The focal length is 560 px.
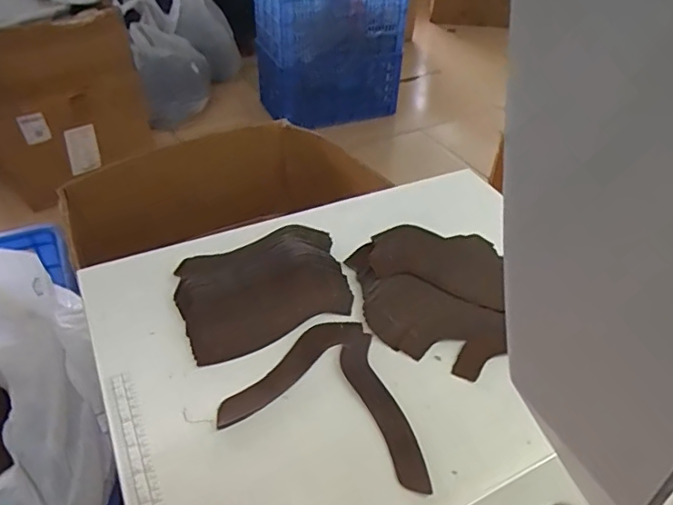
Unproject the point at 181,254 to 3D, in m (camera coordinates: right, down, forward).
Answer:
(-0.173, 0.003, 0.617)

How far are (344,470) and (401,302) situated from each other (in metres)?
0.19

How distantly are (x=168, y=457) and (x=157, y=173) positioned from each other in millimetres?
675

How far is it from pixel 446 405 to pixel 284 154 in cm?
72.6

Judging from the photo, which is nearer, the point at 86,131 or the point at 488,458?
the point at 488,458

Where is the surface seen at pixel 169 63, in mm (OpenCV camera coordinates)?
(-699, -791, 2310)

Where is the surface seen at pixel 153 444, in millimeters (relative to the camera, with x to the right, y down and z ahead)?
(-151, 158, 459)

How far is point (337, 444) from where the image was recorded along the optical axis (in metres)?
0.46

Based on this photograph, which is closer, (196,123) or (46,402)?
(46,402)

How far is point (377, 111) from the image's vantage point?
260.3 centimetres

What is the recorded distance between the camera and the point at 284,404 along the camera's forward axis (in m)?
0.49

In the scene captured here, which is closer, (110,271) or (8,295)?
(110,271)

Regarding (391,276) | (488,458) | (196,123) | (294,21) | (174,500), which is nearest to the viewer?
(174,500)

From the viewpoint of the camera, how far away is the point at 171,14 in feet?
7.91

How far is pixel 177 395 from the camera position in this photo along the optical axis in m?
0.49

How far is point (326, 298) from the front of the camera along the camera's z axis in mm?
572

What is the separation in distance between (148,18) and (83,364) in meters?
2.14

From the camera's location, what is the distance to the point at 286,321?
0.55 meters

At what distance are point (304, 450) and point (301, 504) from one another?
0.140 feet

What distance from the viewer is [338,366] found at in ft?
1.70

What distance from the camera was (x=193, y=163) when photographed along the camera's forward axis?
41.36 inches

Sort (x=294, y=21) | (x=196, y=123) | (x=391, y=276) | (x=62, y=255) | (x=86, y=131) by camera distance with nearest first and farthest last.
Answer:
(x=391, y=276) → (x=62, y=255) → (x=86, y=131) → (x=294, y=21) → (x=196, y=123)

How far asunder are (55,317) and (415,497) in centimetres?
47.3
